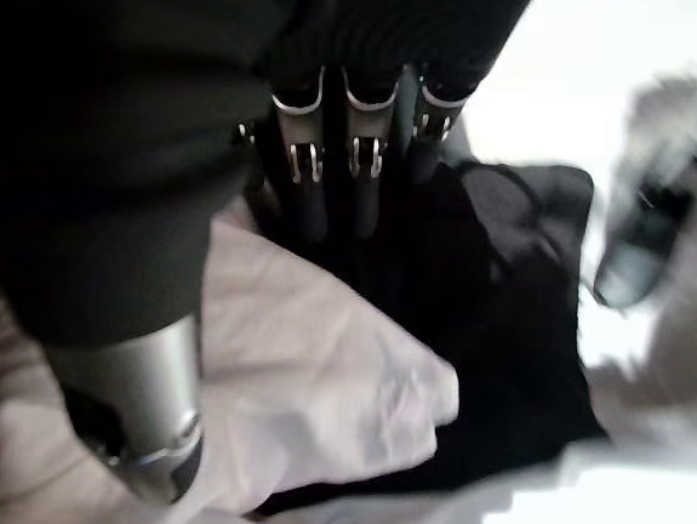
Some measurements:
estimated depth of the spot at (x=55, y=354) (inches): 2.3
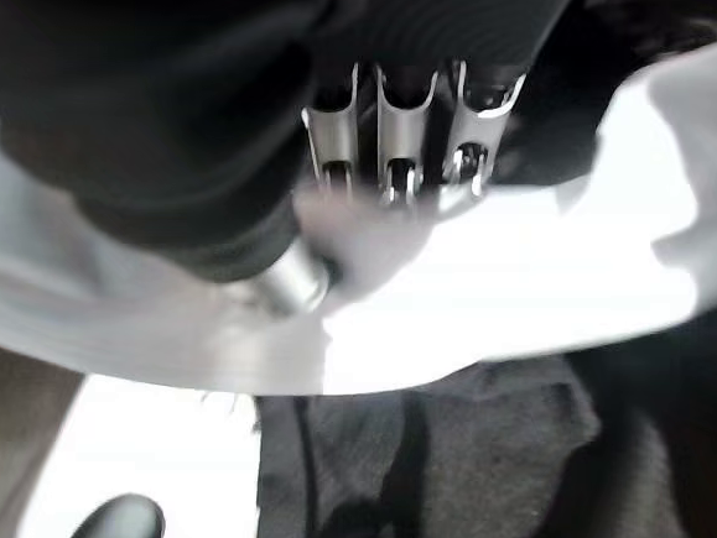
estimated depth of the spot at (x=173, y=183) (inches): 2.1
